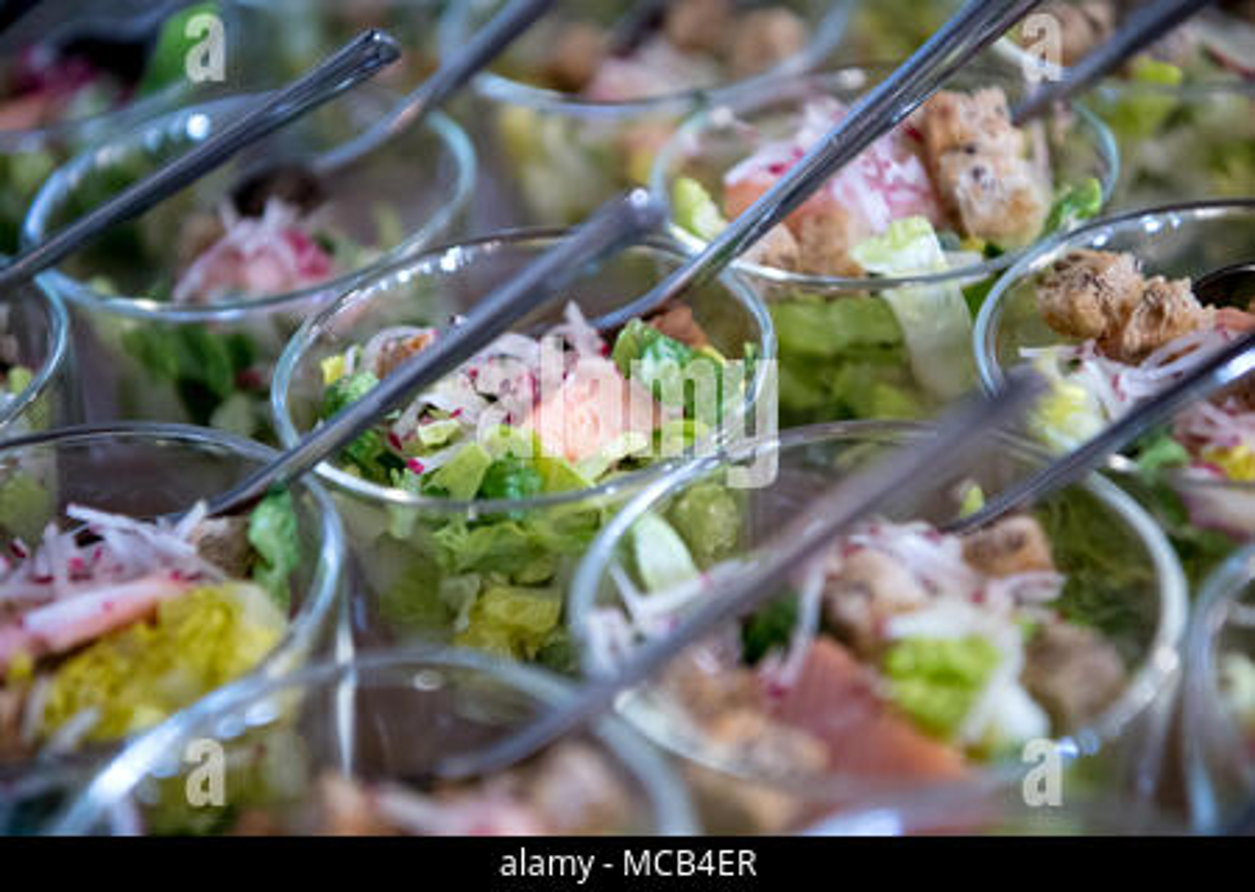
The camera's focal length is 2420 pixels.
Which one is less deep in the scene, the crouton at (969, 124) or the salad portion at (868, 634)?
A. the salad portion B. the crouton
A.
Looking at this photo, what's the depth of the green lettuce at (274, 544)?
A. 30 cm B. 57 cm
A.
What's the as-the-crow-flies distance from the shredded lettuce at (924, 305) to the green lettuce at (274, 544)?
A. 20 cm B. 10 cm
B.
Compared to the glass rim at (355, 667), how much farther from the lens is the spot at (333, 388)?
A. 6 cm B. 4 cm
A.
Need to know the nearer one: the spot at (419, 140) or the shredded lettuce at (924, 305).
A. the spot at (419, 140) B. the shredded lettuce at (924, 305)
B.
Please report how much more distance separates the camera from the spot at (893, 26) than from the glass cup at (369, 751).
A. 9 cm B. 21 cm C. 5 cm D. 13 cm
B.
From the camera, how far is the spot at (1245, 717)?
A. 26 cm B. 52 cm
A.
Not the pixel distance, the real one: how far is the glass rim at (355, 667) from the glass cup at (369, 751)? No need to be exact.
1 cm.
